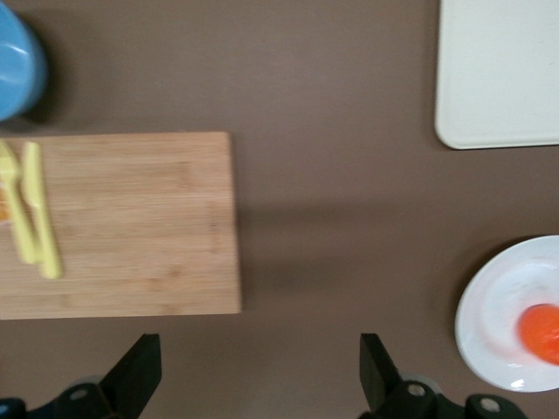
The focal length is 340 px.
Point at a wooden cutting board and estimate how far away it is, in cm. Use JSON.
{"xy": [142, 204], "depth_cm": 41.7}
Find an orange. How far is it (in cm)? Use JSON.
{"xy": [538, 323], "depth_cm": 44.4}
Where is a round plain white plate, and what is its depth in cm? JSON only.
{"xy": [519, 279], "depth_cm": 45.1}
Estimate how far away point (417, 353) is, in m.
0.479
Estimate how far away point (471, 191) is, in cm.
43.1
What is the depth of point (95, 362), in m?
0.476
